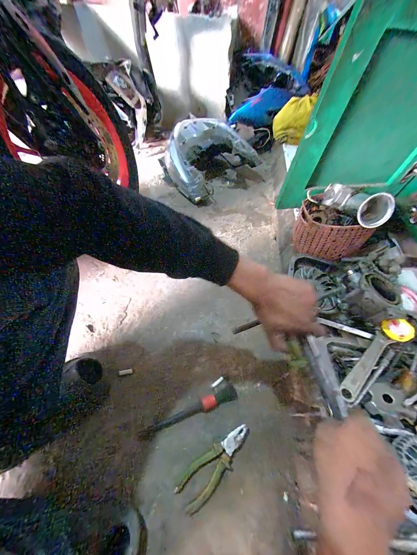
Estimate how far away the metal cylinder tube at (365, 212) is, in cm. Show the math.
Opposite edges: (321, 200), (393, 213)
Actual size parallel to the image plane ~ 16.9 cm
Size in the image = sqrt((393 - 321)**2 + (213 - 200)**2) = 73 px
Focal length ~ 200 px
Distance from the camera = focal length * actual size / size in the image = 200 * 16.9 / 73 = 46.3 cm
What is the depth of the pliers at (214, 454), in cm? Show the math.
Opposite edges: (247, 427), (186, 513)
Actual size parallel to the image plane ~ 20.7 cm
Size in the image = sqrt((247 - 186)**2 + (513 - 427)**2) = 105 px
Distance from the camera = focal length * actual size / size in the image = 200 * 20.7 / 105 = 39.4 cm
